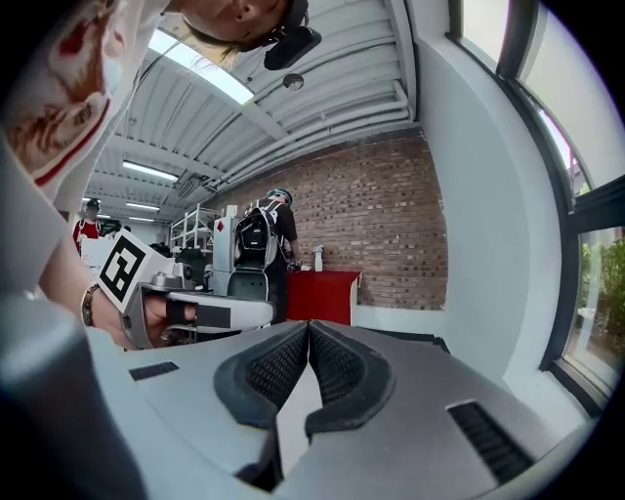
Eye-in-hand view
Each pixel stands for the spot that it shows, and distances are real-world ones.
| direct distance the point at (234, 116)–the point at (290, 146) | 3 ft. |
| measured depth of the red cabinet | 4 ft. |
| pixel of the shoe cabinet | No shoe cabinet visible. |
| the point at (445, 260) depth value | 4 ft. |
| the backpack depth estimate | 3 ft. |
